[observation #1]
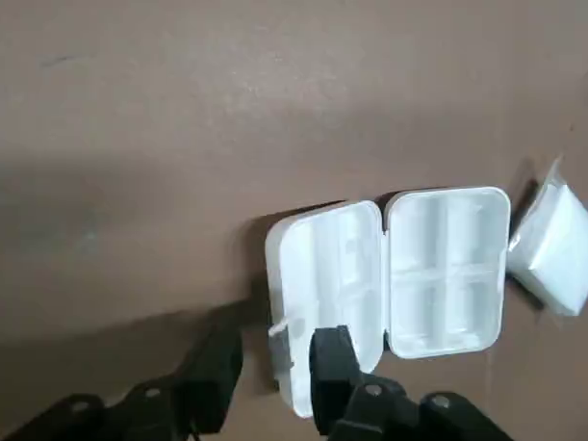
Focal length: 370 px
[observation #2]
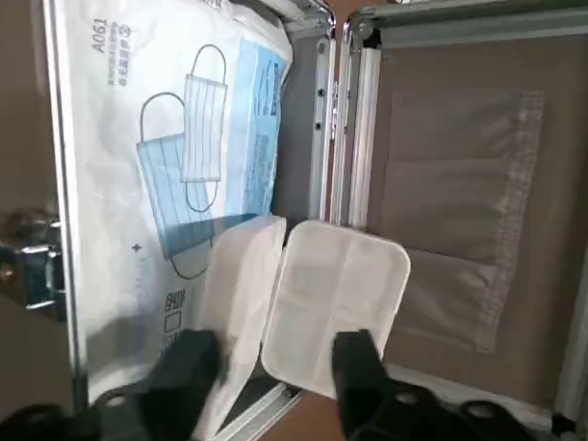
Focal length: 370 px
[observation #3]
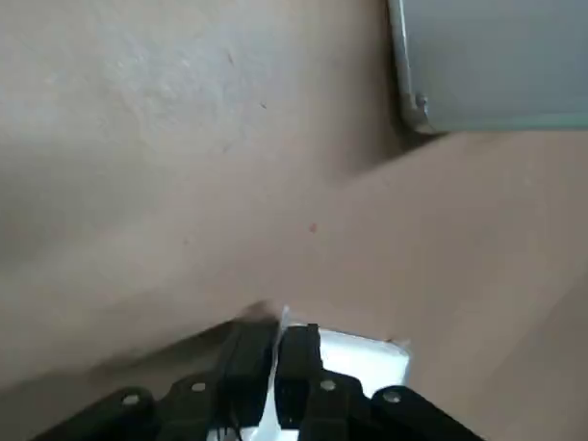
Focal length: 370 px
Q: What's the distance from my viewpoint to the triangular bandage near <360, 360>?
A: 194 millimeters
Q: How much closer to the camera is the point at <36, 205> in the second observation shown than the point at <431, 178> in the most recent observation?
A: 121 millimeters
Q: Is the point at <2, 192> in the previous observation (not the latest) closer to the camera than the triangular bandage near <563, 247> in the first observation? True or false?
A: True
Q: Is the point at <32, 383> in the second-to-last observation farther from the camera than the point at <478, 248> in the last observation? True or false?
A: False
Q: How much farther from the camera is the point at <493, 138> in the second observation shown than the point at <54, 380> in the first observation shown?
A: 44 millimeters
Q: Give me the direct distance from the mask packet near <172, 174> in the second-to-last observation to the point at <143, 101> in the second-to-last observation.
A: 33 millimeters
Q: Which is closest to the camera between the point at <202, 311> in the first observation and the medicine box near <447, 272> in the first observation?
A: The point at <202, 311> in the first observation
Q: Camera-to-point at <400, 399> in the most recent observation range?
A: 95 millimeters
